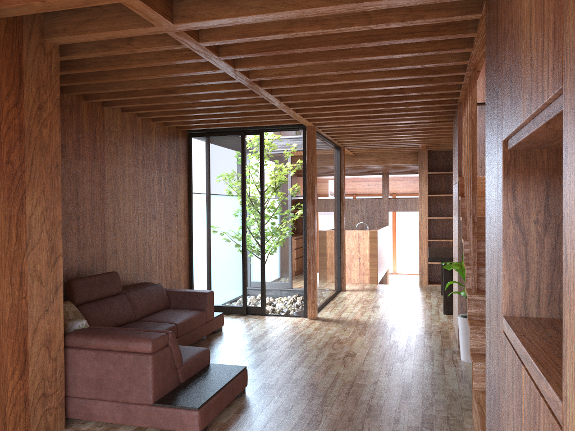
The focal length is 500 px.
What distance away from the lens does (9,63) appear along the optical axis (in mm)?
2608

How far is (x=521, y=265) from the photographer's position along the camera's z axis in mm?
1809

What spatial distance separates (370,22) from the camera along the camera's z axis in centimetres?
267

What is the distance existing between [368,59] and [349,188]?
8074mm

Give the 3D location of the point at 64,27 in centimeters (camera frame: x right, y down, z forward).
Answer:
(-130, -108, 281)

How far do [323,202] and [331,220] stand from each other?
2.01ft

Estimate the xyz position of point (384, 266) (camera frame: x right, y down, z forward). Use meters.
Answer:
(1.76, 0.95, 9.89)

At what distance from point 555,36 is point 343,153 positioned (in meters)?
6.88

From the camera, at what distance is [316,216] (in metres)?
5.96

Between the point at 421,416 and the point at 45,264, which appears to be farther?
the point at 421,416

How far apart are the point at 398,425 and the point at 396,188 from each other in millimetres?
8392

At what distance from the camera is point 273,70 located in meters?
3.69

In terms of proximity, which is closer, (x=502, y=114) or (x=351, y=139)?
(x=502, y=114)

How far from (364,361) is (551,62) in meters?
3.54

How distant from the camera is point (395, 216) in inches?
516

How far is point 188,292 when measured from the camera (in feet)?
16.8

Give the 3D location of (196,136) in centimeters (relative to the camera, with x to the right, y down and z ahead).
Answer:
(-126, -104, 630)

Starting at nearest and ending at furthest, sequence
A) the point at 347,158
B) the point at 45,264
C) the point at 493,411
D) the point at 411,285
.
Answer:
the point at 493,411
the point at 45,264
the point at 411,285
the point at 347,158

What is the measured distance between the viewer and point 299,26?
9.08ft

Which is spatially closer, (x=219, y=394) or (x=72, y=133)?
(x=219, y=394)

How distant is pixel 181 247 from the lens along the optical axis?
20.2 feet

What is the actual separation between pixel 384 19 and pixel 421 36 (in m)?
0.34

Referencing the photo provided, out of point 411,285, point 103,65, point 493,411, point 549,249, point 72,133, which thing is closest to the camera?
point 549,249
